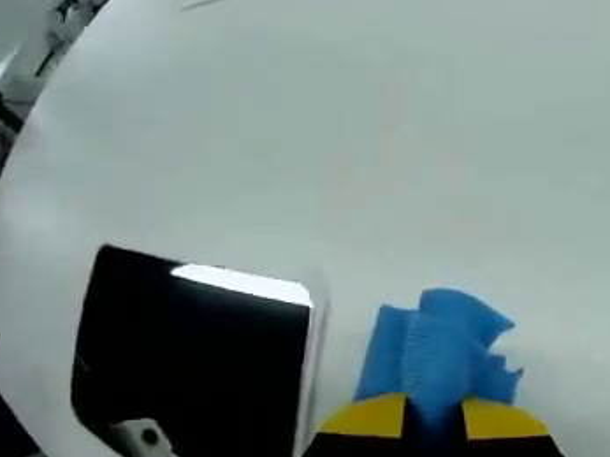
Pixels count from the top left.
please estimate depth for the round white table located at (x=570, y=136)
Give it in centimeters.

18.7 centimeters

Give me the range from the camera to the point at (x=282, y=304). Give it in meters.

0.214 meters

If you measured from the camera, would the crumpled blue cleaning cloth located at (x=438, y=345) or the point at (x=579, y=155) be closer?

the crumpled blue cleaning cloth located at (x=438, y=345)

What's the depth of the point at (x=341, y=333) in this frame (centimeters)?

20.0 centimeters

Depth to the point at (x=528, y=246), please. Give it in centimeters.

17.5 centimeters

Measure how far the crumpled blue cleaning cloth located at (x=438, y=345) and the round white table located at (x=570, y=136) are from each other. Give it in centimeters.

18.1 centimeters

